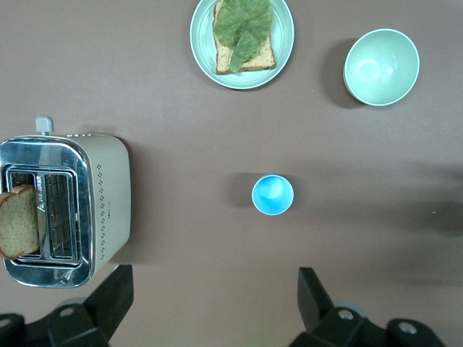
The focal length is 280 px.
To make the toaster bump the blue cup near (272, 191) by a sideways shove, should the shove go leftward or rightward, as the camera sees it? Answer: Rightward.
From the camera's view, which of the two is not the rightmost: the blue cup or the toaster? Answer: The toaster.
